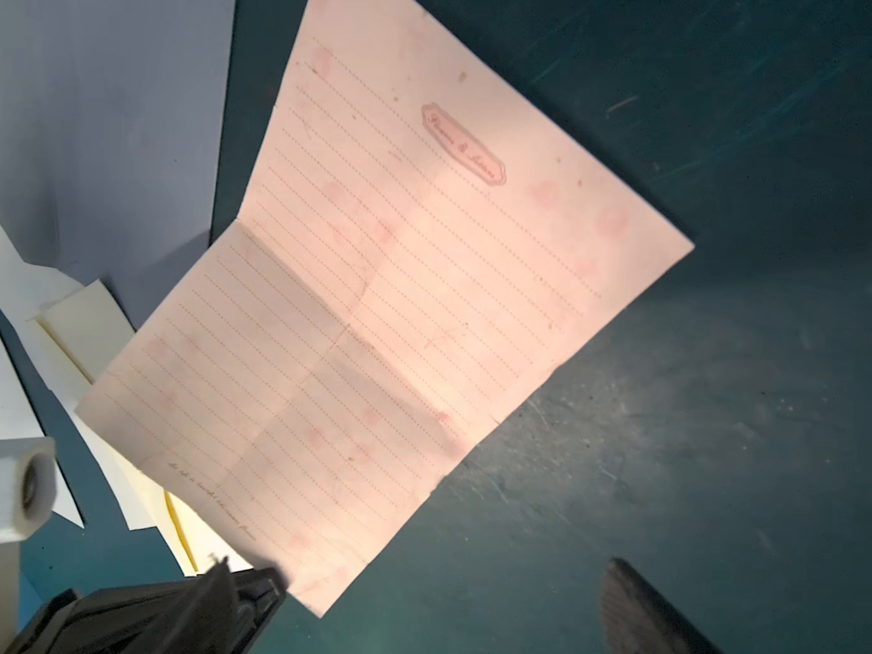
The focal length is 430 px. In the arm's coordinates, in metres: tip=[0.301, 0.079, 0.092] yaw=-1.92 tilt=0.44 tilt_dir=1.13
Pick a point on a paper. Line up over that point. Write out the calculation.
Paper: at (435, 247)
Going straight down, the gripper lands at: (506, 402)
Gap right in the picture ~ -0.031 m
Gap up in the picture ~ 0.054 m
Picture right, in the arm's axes = (cos(yaw), sin(yaw)) = (cos(-1.92), sin(-1.92)) = (-0.342, -0.940)
Picture up, in the arm's axes = (-sin(yaw), cos(yaw)) = (0.940, -0.342)
Move = gap right * picture right + gap up * picture up = -0.031 * (-0.342, -0.940) + 0.054 * (0.940, -0.342) = (0.061, 0.011) m
Target = tip + move = (0.301, 0.079) + (0.061, 0.011) = (0.362, 0.090) m
Length of the move = sqrt(0.061**2 + 0.011**2) = 0.062 m
Lined up to begin with (within 0.02 m)? 0.062 >= 0.02, so no
